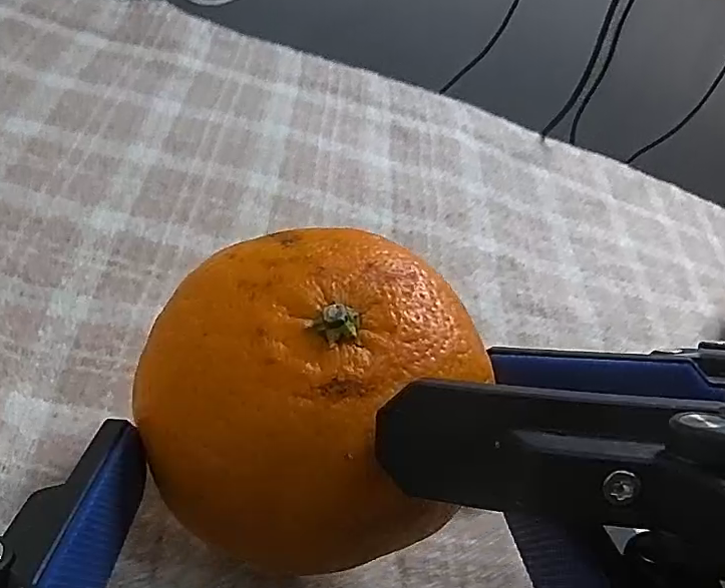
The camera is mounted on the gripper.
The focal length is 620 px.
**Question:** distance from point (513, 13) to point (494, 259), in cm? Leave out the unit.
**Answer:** 28.6

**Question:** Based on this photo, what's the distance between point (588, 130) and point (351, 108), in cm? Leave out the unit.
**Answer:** 31.5

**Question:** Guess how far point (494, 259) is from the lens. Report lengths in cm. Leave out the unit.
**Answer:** 26.1

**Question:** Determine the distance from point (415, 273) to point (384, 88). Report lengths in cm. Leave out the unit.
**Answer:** 22.8

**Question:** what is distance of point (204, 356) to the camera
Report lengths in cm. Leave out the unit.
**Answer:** 10.5

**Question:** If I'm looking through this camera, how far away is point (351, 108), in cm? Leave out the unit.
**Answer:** 30.0

